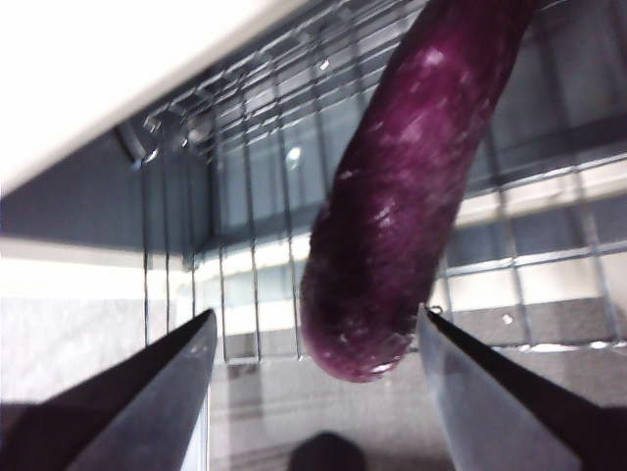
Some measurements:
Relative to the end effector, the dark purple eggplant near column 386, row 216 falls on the right.
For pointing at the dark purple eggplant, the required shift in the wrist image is up.
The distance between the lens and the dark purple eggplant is 5 in.
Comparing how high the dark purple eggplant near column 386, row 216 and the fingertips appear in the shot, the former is higher.
